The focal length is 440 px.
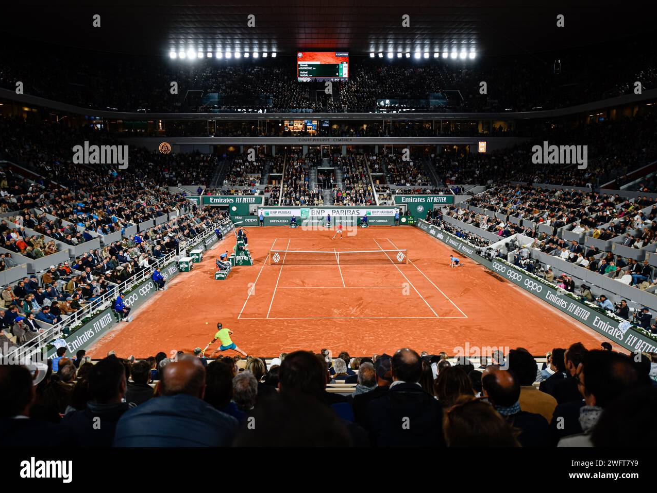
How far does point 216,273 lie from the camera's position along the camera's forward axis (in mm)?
26996

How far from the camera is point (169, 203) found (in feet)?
145

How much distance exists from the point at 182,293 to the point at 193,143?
142 ft

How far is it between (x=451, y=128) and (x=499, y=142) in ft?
23.9

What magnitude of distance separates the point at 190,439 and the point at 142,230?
111 feet

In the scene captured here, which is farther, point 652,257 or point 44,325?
point 652,257

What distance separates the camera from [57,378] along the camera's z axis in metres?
7.22

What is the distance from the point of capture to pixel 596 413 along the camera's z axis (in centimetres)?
345

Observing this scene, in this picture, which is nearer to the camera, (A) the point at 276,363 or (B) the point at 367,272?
(A) the point at 276,363

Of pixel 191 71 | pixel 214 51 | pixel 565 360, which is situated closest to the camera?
pixel 565 360

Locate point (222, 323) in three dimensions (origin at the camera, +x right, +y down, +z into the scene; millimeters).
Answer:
(-4680, 3398, 19617)

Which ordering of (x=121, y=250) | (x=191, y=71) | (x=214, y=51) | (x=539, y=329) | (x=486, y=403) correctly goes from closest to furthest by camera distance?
(x=486, y=403) → (x=539, y=329) → (x=121, y=250) → (x=214, y=51) → (x=191, y=71)

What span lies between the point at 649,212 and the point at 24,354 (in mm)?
32996

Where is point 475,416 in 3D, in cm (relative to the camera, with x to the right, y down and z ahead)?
(76, 88, 228)

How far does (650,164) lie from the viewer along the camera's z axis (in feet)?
118

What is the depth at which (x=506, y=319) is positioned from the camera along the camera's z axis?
19970 millimetres

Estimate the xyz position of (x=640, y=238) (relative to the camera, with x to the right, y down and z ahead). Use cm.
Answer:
(1670, -43, 2380)

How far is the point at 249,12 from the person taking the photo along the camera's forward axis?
39.8 meters

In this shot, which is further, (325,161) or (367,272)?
(325,161)

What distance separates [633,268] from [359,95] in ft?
161

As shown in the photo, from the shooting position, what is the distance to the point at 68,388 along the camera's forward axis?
626cm

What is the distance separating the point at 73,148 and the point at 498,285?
40.4 meters

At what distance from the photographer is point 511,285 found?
1015 inches
